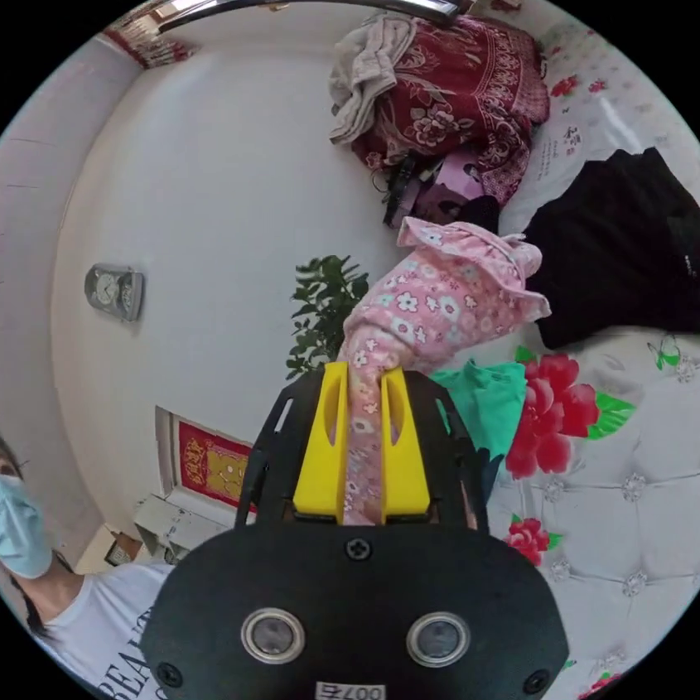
Operator: Where along the depth axis is the surface at (349, 205), counting from the camera? Measure in inches.
Robot: Approximately 33.9 inches.
Operator: Where along the depth axis is the surface at (512, 205), counting from the camera? Measure in inches.
Robot: Approximately 19.0 inches.
Operator: Where along the depth axis is the surface at (178, 260), counting from the camera? Measure in inches.
Robot: Approximately 35.9 inches.
Operator: Where along the depth axis is the surface at (476, 219), counting from the camera? Measure in inches.
Robot: Approximately 21.1 inches.
Operator: Where along the depth axis is the surface at (297, 213), counting from the camera? Measure in inches.
Robot: Approximately 33.4 inches.
